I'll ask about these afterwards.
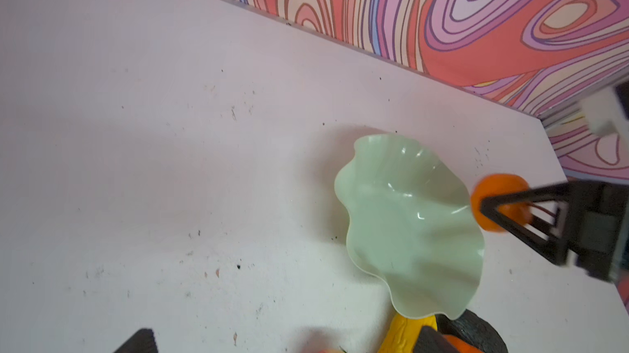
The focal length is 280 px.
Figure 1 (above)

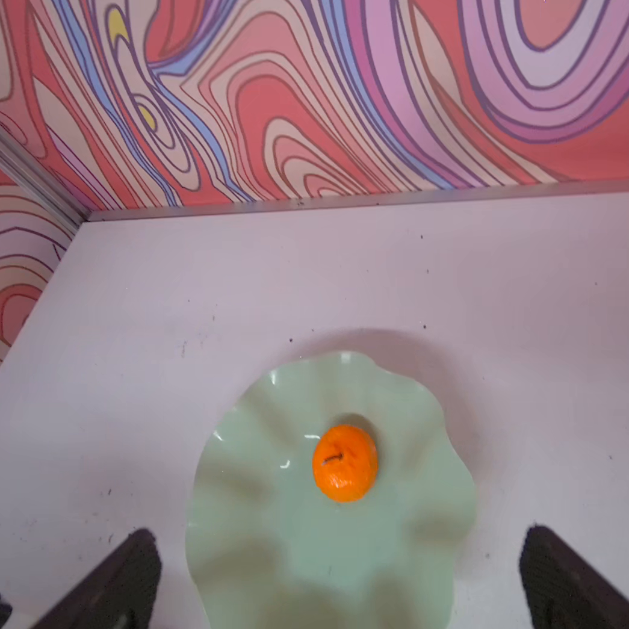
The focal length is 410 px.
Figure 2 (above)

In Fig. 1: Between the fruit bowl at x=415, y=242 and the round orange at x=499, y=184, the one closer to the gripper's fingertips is the round orange.
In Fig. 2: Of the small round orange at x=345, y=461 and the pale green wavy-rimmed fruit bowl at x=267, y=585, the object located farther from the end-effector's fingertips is the pale green wavy-rimmed fruit bowl.
